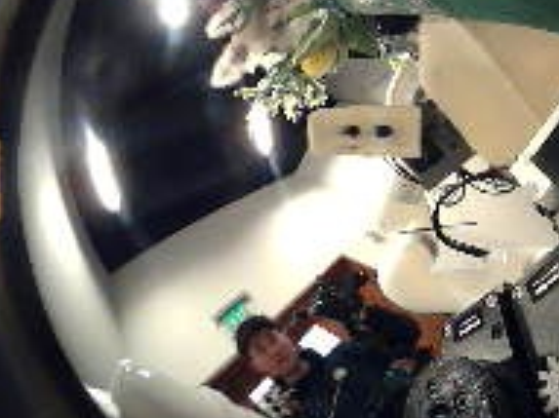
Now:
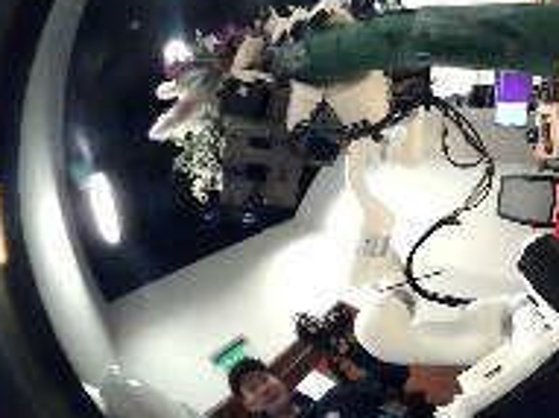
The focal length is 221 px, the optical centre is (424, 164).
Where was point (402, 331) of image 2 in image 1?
[426, 280]
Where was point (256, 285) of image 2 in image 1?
[259, 239]
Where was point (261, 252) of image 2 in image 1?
[263, 206]
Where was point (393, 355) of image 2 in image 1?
[417, 305]
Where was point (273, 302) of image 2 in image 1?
[277, 255]
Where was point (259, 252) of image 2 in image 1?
[260, 207]
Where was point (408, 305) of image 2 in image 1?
[431, 252]
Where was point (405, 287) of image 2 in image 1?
[430, 234]
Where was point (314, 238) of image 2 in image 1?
[317, 191]
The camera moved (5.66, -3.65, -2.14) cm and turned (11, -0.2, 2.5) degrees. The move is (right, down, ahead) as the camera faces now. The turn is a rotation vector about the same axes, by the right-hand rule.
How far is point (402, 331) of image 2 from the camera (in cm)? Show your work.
In image 1: (426, 280)
Lens distortion: too large to triangulate
Depth by eye ≈ 34.5 cm
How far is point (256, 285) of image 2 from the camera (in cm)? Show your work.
In image 1: (259, 239)
Lens distortion: too large to triangulate
Depth by eye ≈ 160.0 cm
